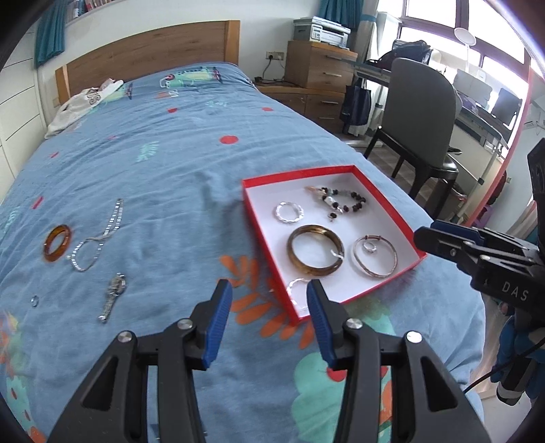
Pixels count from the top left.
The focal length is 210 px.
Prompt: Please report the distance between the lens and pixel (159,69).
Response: About 107.2 cm.

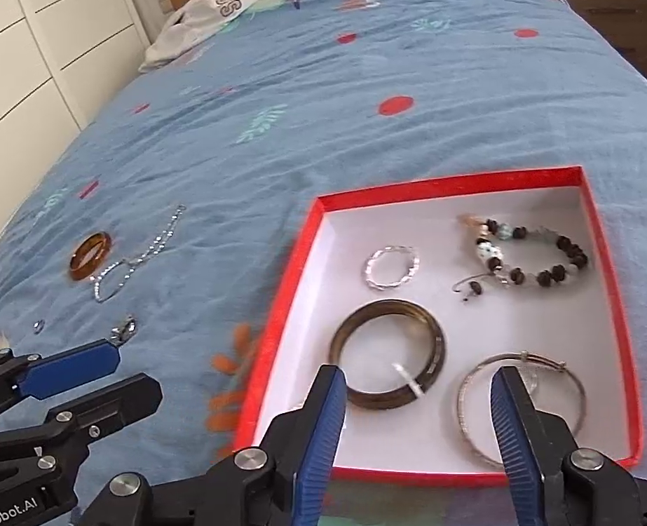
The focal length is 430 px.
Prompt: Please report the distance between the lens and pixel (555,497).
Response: About 6.1 cm.

